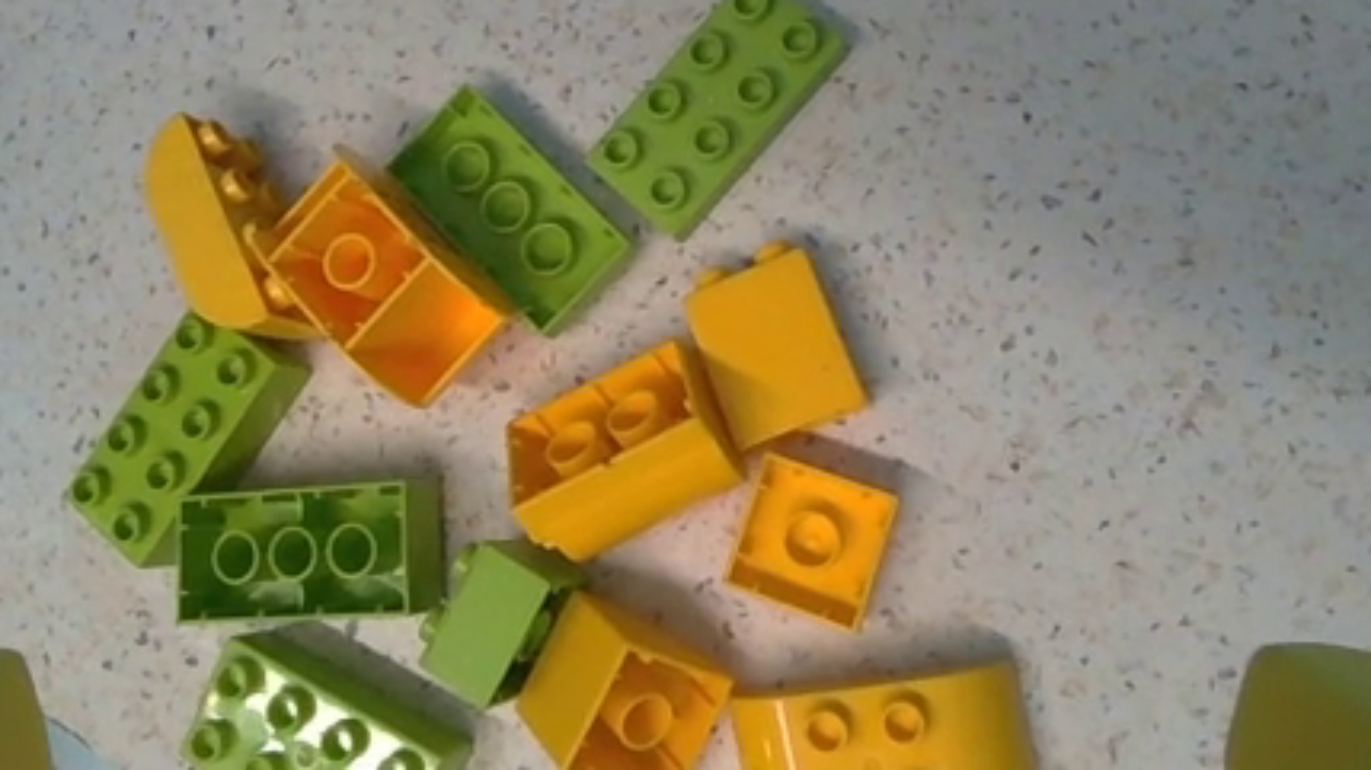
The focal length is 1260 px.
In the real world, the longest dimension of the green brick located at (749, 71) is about 0.06 m.
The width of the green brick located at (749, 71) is 0.03 m.
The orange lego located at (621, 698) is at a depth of 0.27 m.
